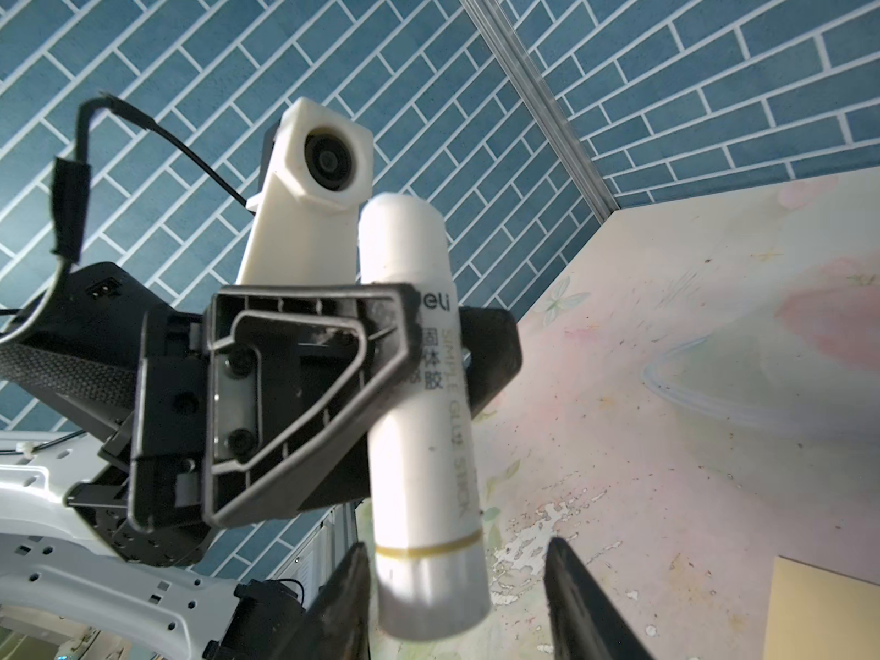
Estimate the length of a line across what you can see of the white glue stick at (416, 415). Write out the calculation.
Actual size: about 1.9 cm
Edges: (380, 418), (469, 412)
Size in pixels = sqrt((469 - 380)^2 + (418 - 412)^2) = 89 px
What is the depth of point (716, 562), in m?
0.254
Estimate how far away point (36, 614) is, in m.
0.309
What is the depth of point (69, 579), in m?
0.306
